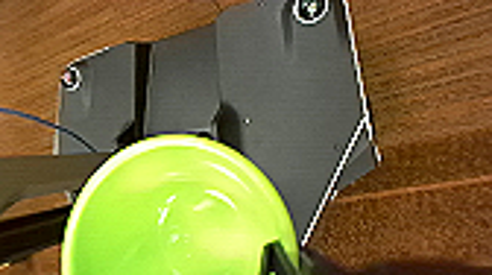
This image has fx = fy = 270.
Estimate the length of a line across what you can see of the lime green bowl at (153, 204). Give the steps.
Actual span ≈ 11.0 cm
Endpoints: (74, 204), (282, 204)
Span in pixels = 282 - 74 = 208 px
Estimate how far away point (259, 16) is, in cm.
46.8
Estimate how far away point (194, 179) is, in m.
0.158
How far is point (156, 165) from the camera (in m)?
0.150
